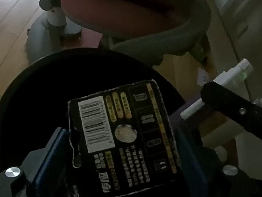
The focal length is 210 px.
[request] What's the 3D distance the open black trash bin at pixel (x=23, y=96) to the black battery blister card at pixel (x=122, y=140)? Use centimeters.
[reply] Just about 18 centimeters.
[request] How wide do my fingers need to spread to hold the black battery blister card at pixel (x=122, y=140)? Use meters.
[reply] Looks like 0.06 meters.
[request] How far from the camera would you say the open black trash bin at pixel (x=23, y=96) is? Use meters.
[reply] Looks like 0.24 meters.
